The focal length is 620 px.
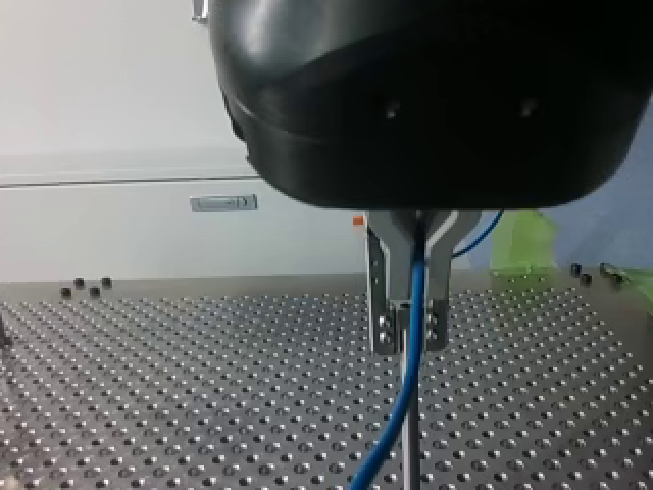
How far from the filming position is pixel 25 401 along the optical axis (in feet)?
1.470

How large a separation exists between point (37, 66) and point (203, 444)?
1.210m

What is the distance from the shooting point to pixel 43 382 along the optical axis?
0.472 meters

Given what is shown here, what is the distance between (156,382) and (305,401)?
11.8 cm

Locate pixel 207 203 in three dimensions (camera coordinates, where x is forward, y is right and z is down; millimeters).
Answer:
(1136, -214, -75)

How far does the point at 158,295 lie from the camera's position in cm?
64.1

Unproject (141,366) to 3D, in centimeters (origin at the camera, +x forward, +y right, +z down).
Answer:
(48.6, -14.2, 9.4)

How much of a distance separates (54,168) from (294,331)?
87.5 centimetres

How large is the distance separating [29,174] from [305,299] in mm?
792

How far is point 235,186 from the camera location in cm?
112.4

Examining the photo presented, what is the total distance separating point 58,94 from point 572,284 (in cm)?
116.9

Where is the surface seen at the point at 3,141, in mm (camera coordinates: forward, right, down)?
(1407, -699, -222)

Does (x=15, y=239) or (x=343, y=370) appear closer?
(x=343, y=370)

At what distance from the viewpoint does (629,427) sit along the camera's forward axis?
365 mm

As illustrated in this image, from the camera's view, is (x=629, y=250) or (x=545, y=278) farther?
(x=629, y=250)

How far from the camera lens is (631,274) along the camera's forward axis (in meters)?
0.621

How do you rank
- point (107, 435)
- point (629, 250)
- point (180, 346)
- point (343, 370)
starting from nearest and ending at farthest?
1. point (107, 435)
2. point (343, 370)
3. point (180, 346)
4. point (629, 250)

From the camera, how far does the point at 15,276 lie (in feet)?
3.965

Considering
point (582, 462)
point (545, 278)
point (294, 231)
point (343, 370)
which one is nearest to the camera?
point (582, 462)

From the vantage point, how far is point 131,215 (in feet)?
3.788

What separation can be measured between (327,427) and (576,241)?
1.716 ft

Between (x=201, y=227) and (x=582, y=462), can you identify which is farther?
(x=201, y=227)

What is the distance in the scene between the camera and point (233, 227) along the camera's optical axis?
1144 mm
